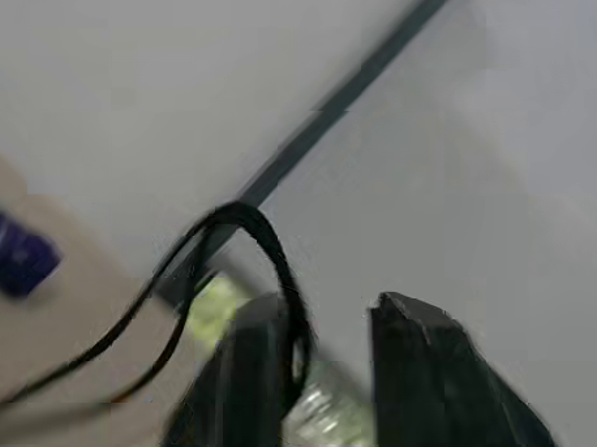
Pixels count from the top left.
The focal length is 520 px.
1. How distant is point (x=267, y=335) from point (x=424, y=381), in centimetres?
2.4 centimetres
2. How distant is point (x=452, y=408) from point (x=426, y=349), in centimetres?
1.0 centimetres
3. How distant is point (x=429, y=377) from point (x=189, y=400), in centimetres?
3.4 centimetres
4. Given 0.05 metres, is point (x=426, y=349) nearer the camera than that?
No
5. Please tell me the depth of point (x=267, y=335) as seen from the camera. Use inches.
3.1 inches
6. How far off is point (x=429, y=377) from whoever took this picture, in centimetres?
7.0 centimetres
